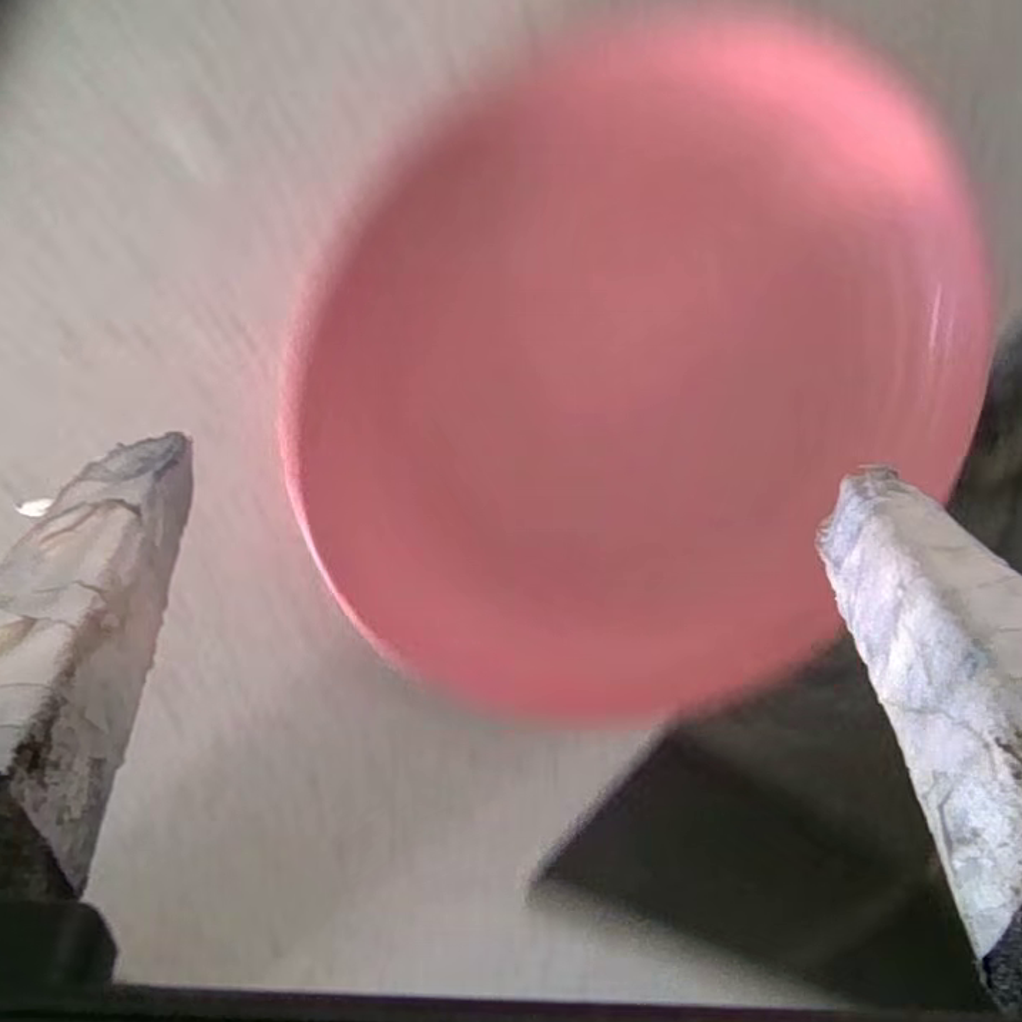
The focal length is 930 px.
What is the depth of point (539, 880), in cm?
36.9
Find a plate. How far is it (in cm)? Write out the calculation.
Position in the image: (636, 357)
Edges: (396, 663), (884, 70)
Size in pixels = √((884 − 396)² + (663 − 70)²) = 768 px
Physical size ≈ 22.0 cm
Distance = focal length × physical size / size in pixels = 930 × 22.0 / 768 = 26.6 cm
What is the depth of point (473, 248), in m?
0.26
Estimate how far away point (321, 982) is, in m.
0.37
